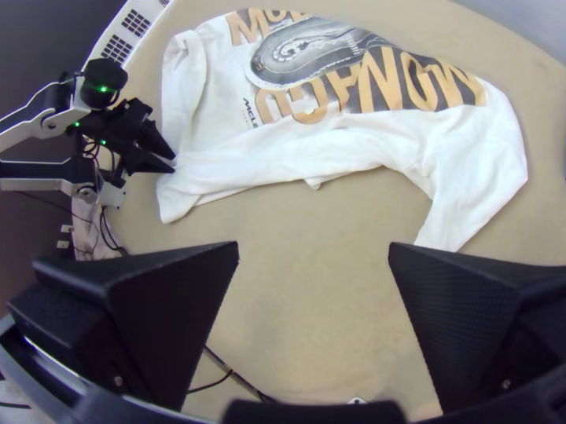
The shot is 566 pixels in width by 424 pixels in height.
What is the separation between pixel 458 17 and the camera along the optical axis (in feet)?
0.959

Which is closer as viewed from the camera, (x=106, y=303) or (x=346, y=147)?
(x=106, y=303)

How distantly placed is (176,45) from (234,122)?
279 millimetres

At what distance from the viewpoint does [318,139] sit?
0.342m

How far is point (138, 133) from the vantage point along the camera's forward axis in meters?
0.392

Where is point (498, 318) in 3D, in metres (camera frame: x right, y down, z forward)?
(0.047, 0.027, 0.043)

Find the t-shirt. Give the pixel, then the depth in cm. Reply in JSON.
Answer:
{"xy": [473, 157], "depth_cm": 24.6}

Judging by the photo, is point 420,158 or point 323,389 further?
point 323,389

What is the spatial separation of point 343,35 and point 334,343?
0.463 meters

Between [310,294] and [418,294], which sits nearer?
[418,294]

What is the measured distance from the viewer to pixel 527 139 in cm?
25.6

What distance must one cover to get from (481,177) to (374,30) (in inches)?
11.50

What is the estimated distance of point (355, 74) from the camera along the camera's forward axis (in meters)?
0.331

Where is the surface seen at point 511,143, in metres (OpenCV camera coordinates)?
(0.277, -0.076, 0.234)

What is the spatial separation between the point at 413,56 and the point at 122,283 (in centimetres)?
41.7

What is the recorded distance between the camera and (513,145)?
235 mm

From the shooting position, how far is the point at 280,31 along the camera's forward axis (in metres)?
0.398

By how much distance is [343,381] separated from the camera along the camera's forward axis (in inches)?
13.46
